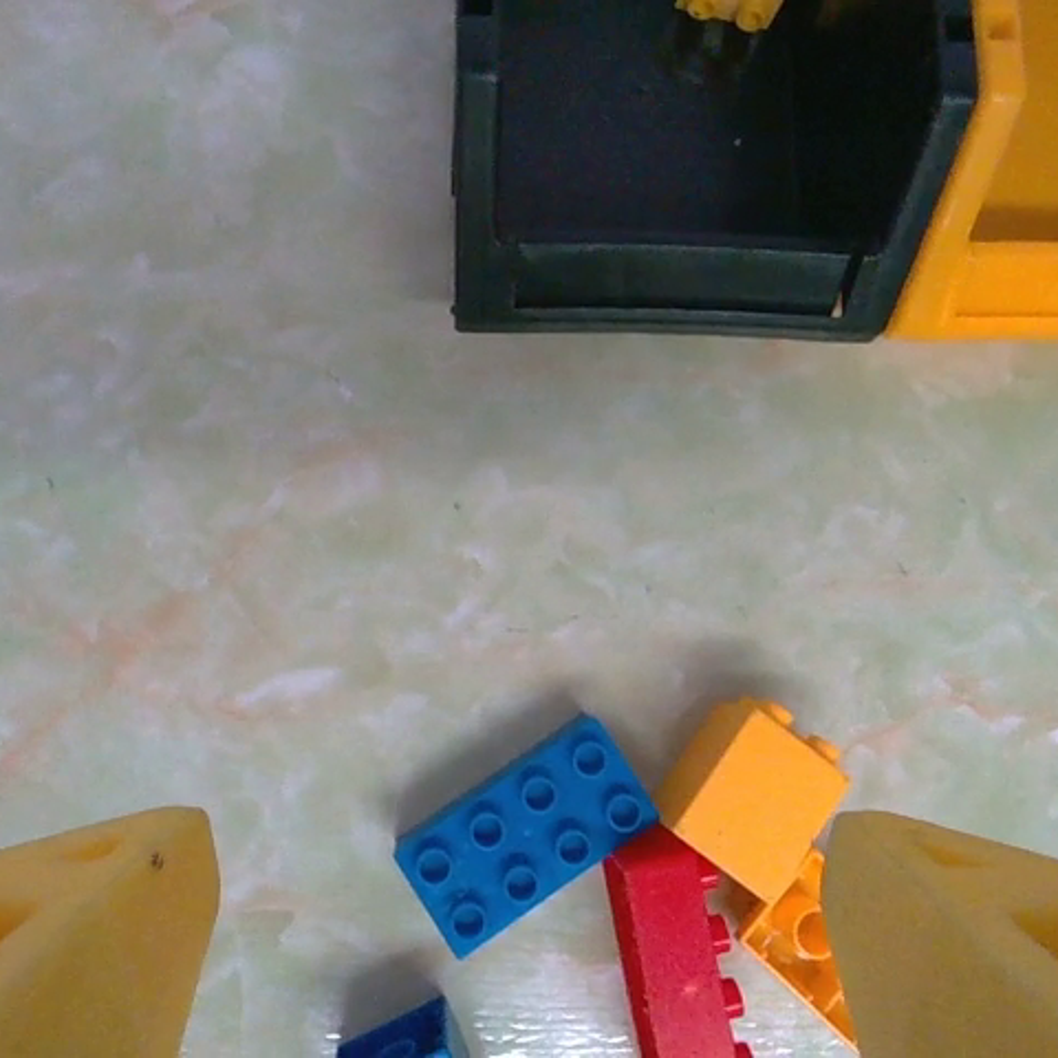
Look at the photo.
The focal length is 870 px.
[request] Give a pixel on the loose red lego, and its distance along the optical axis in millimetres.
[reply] (x=675, y=948), 214 mm
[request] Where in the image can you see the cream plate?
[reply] I don't see a cream plate.
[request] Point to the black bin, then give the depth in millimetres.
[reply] (x=686, y=166), 271 mm
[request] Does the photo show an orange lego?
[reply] Yes.
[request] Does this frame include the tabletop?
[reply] Yes.
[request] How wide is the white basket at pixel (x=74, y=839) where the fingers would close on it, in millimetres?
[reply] I can't tell, because I don't see any white basket.
